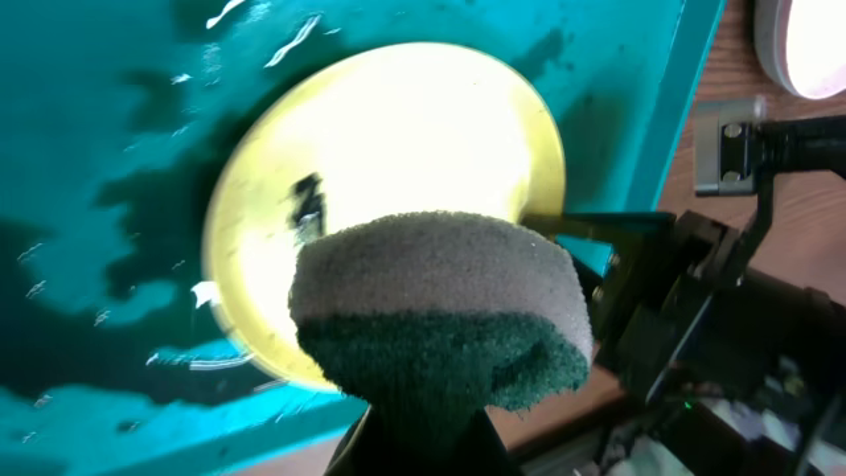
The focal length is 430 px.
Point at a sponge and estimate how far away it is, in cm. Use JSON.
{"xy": [439, 308], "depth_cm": 6.3}
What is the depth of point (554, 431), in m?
0.42
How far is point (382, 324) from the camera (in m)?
0.06
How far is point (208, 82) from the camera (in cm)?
16.0
